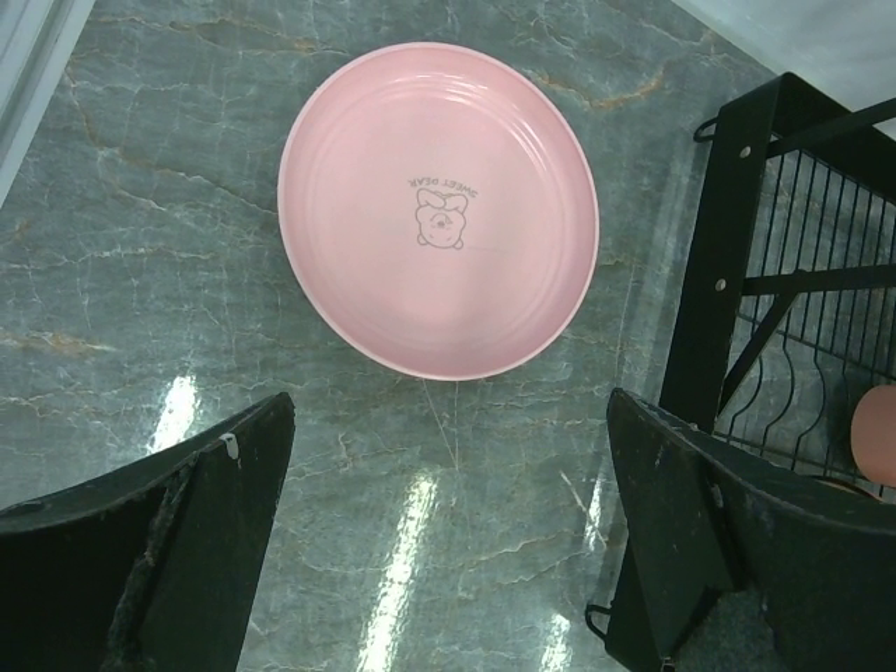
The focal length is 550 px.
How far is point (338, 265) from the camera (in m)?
0.32
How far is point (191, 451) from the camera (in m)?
0.10
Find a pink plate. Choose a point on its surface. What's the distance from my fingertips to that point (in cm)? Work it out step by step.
Where the fingertips would meet: at (449, 407), depth ≈ 14.9 cm
Pink plate: at (437, 199), depth ≈ 34.1 cm
Forward = object depth - fingertip depth = 34.1 - 14.9 = 19.2 cm
Right of the fingertips ≈ -1.0 cm
Down from the fingertips ≈ -10.5 cm
Straight-line distance = sqrt(forward^2 + right^2 + down^2) = sqrt(19.2^2 + (-1.0)^2 + (-10.5)^2) = 21.9 cm
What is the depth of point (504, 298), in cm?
35.3
